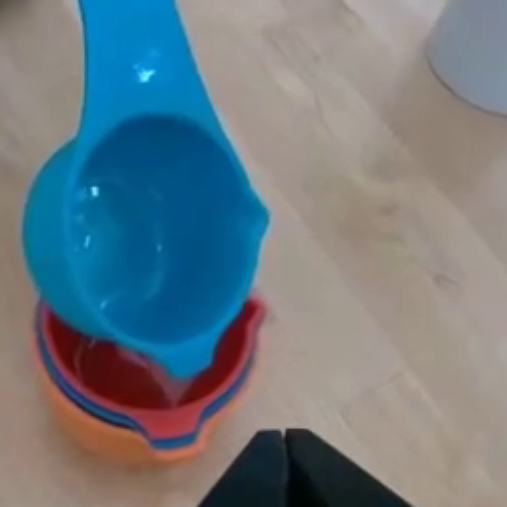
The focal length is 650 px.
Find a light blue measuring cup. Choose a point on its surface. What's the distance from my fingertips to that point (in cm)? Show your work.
Where the fingertips would meet: at (279, 452), depth ≈ 10.9 cm
Light blue measuring cup: at (143, 230), depth ≈ 21.5 cm
Forward = object depth − fingertip depth = 21.5 − 10.9 = 10.6 cm
Right of the fingertips ≈ -3.4 cm
Down from the fingertips ≈ -5.5 cm
Straight-line distance = √(forward² + right² + down²) = √(10.6² + (-3.4)² + (-5.5)²) = 12.4 cm
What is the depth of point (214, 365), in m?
0.232
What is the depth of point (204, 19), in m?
0.400
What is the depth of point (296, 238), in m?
0.338
